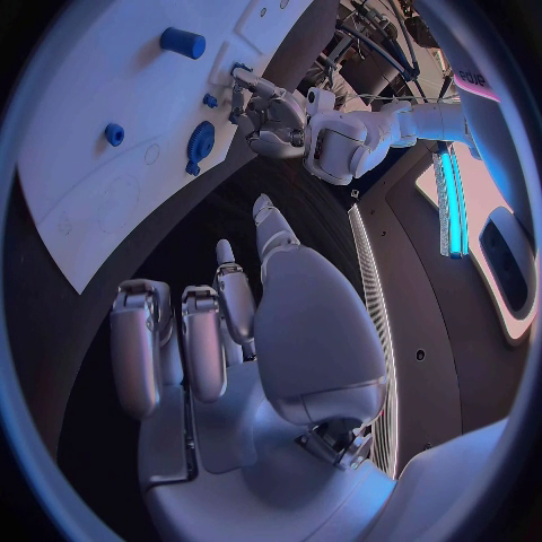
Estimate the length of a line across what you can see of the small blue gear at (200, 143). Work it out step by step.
Real size ≈ 7.8 cm
Opposite edges: (187, 171), (211, 123)
Apparent size = √((211 − 187)² + (171 − 123)²) = 54 px
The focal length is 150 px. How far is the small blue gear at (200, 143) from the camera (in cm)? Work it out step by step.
Distance from the camera = focal length × real size / apparent size = 150 × 7.8 / 54 = 21.7 cm
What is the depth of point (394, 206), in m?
1.736
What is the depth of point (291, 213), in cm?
130.5
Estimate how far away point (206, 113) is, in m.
0.177
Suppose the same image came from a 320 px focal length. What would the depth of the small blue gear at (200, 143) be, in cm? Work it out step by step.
Distance from the camera = focal length × real size / apparent size = 320 × 7.8 / 54 = 46.2 cm
